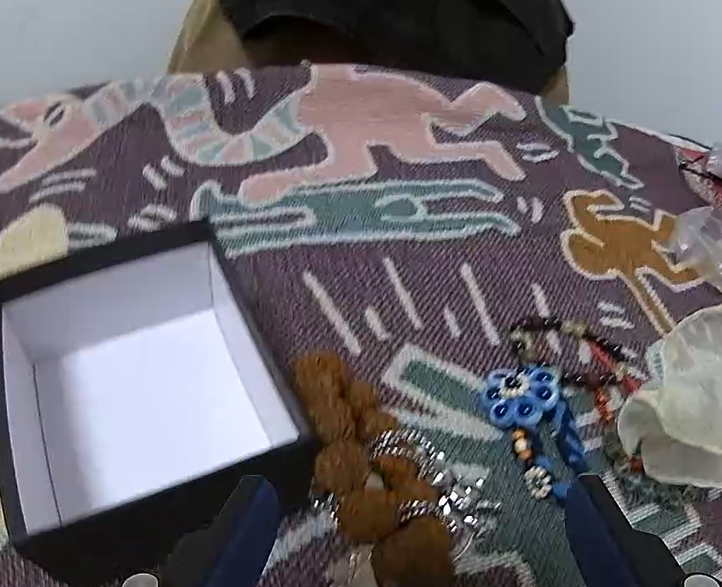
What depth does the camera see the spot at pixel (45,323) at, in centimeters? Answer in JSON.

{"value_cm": 20.0}

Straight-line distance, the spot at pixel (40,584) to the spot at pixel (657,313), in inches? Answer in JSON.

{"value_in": 15.2}

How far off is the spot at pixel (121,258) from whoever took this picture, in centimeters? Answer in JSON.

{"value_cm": 20.4}

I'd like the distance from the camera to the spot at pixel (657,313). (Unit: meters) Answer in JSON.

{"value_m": 0.316}

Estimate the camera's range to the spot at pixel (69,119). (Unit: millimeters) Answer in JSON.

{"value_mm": 346}

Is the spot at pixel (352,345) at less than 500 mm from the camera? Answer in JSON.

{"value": true}

